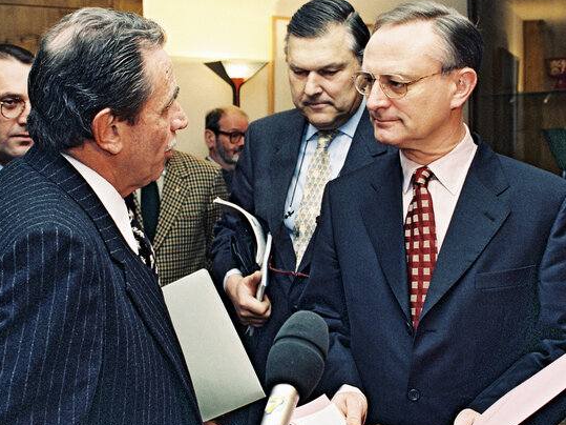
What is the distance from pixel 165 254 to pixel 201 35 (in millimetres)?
2431

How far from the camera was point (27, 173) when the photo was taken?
1092 mm

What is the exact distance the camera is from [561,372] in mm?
1258

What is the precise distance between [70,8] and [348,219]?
313 cm

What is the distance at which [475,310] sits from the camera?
154cm

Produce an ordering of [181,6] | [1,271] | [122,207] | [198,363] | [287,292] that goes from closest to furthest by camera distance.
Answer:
[1,271] → [122,207] → [198,363] → [287,292] → [181,6]

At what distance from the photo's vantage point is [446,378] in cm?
156

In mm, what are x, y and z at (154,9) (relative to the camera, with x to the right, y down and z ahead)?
(-869, -1370, 4586)

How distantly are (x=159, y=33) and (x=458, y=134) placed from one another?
800 millimetres

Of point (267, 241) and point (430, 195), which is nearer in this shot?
point (430, 195)

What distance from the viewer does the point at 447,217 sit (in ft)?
5.39

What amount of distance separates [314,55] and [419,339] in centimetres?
98

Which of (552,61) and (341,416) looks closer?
(341,416)

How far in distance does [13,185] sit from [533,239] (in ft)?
3.62

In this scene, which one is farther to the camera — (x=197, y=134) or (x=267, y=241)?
(x=197, y=134)

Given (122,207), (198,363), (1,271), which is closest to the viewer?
(1,271)

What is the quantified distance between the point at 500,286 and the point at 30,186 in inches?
40.4

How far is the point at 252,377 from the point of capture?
4.82ft

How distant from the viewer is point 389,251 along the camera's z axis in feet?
5.40

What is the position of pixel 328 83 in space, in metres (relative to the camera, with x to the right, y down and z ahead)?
(0.14, -0.39, 2.10)

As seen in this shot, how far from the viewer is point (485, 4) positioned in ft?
20.0

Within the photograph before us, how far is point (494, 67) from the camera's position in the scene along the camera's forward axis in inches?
230

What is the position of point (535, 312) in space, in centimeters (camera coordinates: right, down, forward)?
(57, 23, 157)
